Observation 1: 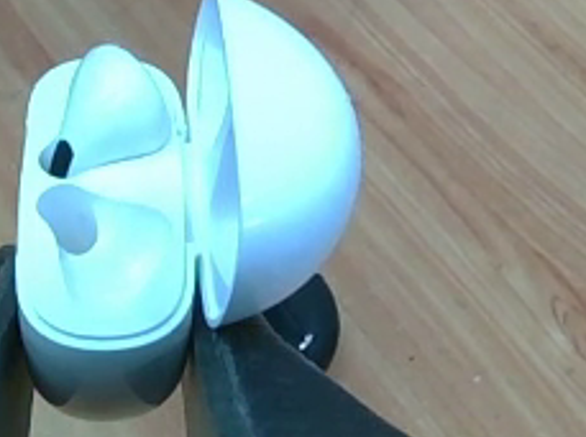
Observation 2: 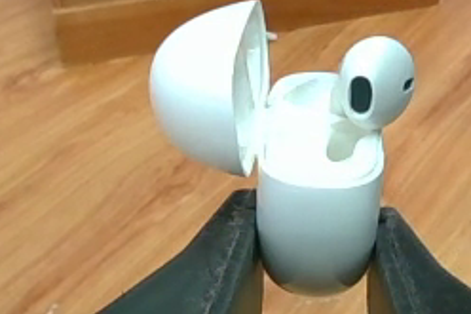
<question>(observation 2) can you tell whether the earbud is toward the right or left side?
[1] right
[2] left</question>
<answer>[1] right</answer>
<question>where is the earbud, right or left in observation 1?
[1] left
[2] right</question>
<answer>[1] left</answer>
